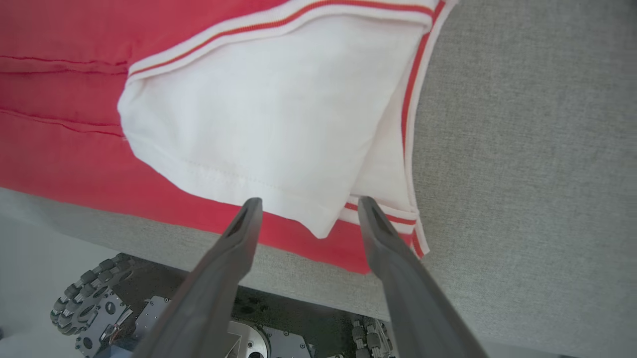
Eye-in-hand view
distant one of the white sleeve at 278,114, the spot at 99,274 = The spot at 99,274.
